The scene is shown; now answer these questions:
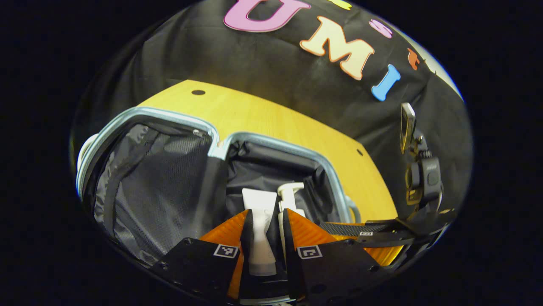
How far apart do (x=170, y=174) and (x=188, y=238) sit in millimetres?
128

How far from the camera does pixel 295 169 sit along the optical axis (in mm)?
289

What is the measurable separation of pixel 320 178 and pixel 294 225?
207 millimetres

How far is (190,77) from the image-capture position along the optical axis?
1.495 feet

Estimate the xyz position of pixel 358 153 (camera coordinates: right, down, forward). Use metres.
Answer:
(0.461, -0.013, 0.611)

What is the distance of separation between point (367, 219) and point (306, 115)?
1.972 feet

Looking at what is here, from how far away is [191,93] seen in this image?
39.6cm

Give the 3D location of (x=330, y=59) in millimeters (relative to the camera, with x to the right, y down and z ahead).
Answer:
(258, -469, 400)

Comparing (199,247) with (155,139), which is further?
(155,139)

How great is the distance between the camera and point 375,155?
2.490 feet

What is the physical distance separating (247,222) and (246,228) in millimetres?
12

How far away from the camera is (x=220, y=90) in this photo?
19.44 inches

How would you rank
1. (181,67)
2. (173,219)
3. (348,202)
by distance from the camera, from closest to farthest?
(173,219), (348,202), (181,67)

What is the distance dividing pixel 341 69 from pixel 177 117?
0.65 meters

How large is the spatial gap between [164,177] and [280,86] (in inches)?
22.90

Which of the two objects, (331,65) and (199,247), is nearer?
(199,247)

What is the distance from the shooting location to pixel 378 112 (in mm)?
599

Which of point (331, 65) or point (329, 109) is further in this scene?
point (329, 109)

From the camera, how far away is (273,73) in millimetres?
482

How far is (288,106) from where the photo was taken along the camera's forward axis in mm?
621

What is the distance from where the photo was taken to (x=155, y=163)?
152mm

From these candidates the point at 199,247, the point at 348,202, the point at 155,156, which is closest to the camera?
the point at 199,247

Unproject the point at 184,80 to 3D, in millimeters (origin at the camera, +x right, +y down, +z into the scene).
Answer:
(-417, -412, 458)
